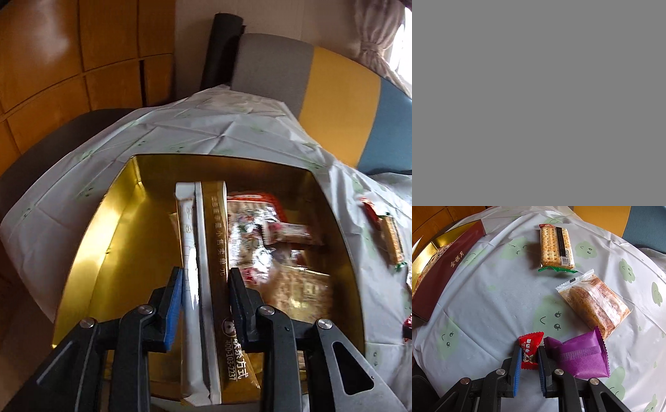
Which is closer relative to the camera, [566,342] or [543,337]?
[566,342]

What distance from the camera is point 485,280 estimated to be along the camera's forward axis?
0.163 meters

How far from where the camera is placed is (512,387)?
0.061 meters

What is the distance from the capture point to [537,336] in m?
0.118

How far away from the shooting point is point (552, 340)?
111 millimetres

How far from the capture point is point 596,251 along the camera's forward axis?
7.70 inches

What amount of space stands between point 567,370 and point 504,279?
14.3 centimetres

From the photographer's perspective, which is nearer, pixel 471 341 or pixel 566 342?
pixel 566 342

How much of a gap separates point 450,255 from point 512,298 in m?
0.160

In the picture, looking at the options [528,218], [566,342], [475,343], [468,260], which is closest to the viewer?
[566,342]

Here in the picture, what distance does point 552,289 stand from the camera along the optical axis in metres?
0.155

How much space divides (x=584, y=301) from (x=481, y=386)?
0.418ft

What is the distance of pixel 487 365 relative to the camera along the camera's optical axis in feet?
0.368

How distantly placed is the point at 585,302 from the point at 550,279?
0.062 metres

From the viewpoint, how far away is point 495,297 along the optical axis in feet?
0.494

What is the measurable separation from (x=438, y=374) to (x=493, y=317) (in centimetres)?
12.4

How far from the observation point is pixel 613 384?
99 millimetres

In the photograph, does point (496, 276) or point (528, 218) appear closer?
point (496, 276)

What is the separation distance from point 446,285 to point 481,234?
6.21 inches

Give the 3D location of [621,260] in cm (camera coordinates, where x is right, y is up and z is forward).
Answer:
(17.7, 10.4, 18.7)

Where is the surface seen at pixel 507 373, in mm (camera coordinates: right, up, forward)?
(-22, -47, 74)

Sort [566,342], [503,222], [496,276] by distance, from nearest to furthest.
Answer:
1. [566,342]
2. [496,276]
3. [503,222]

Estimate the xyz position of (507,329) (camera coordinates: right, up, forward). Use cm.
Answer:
(-3.7, -2.4, 13.1)
